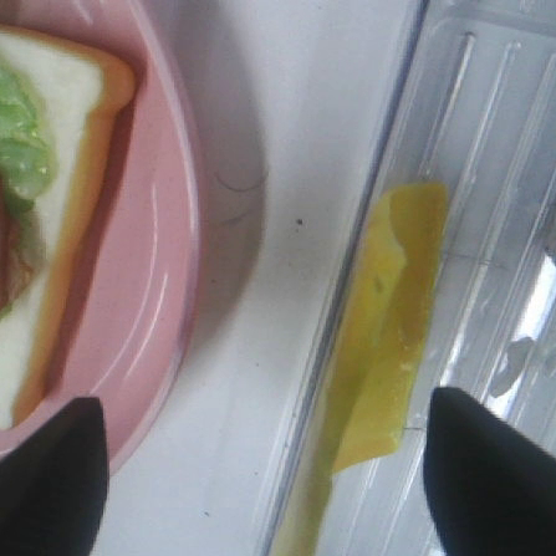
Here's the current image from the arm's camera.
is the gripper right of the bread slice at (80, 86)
Yes.
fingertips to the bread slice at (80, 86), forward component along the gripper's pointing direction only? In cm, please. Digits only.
6.0
